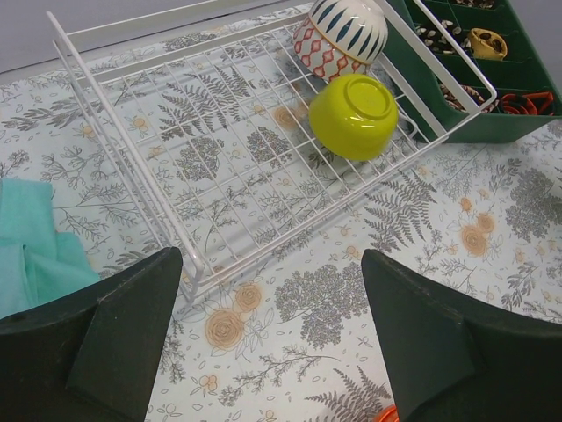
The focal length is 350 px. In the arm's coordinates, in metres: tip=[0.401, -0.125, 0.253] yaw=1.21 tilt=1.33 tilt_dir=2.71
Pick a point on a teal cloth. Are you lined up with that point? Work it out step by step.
Teal cloth: pixel (44, 261)
Going straight down, the gripper lands at: (214, 325)
Offset right in the image ≈ -0.151 m
Offset up in the image ≈ 0.038 m
Image right, in the arm's axes = (cos(yaw), sin(yaw)) = (cos(1.21), sin(1.21)) = (0.353, 0.936)
Image up, in the arm's axes = (-sin(yaw), cos(yaw)) = (-0.936, 0.353)
Move = offset right · image right + offset up · image up = -0.151 · (0.353, 0.936) + 0.038 · (-0.936, 0.353) = (-0.089, -0.128) m
Target = tip + move = (0.401, -0.125) + (-0.089, -0.128) = (0.312, -0.253) m
Length of the move = √((-0.089)² + (-0.128)²) = 0.156 m
Lined up (within 0.02 m)? 0.156 ≥ 0.02, so no
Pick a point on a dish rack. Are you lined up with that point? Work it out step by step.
Dish rack: pixel (229, 178)
Going straight down, the gripper lands at: (214, 325)
Offset right in the image ≈ 0.005 m
Offset up in the image ≈ 0.171 m
Image right, in the arm's axes = (cos(yaw), sin(yaw)) = (cos(1.21), sin(1.21)) = (0.353, 0.936)
Image up, in the arm's axes = (-sin(yaw), cos(yaw)) = (-0.936, 0.353)
Move = offset right · image right + offset up · image up = 0.005 · (0.353, 0.936) + 0.171 · (-0.936, 0.353) = (-0.158, 0.065) m
Target = tip + move = (0.401, -0.125) + (-0.158, 0.065) = (0.243, -0.060) m
Length of the move = √((-0.158)² + 0.065²) = 0.171 m
Lined up (within 0.02 m)? 0.171 ≥ 0.02, so no
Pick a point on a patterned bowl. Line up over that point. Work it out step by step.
Patterned bowl: pixel (327, 61)
Going straight down, the gripper lands at: (214, 325)
Offset right in the image ≈ 0.111 m
Offset up in the image ≈ 0.319 m
Image right, in the arm's axes = (cos(yaw), sin(yaw)) = (cos(1.21), sin(1.21)) = (0.353, 0.936)
Image up, in the arm's axes = (-sin(yaw), cos(yaw)) = (-0.936, 0.353)
Move = offset right · image right + offset up · image up = 0.111 · (0.353, 0.936) + 0.319 · (-0.936, 0.353) = (-0.259, 0.217) m
Target = tip + move = (0.401, -0.125) + (-0.259, 0.217) = (0.142, 0.092) m
Length of the move = √((-0.259)² + 0.217²) = 0.338 m
Already lined up (within 0.02 m)? 0.338 ≥ 0.02, so no
